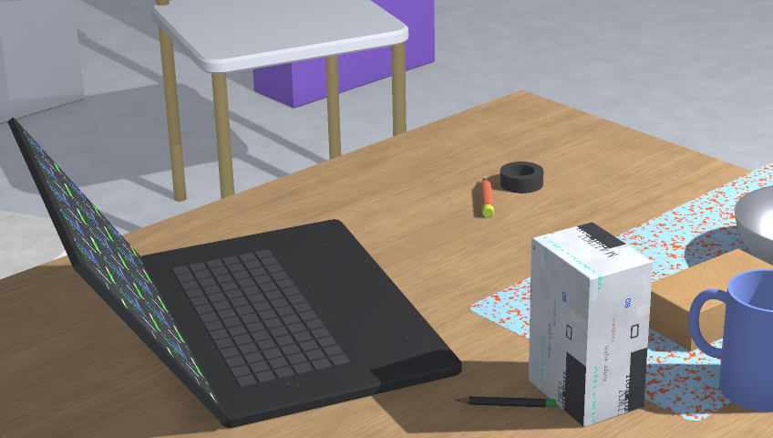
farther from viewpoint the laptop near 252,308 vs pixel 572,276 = The laptop near 252,308.
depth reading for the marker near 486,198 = 1.78 m.
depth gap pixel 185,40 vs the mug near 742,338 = 1.61 m.
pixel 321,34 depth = 2.98 m.
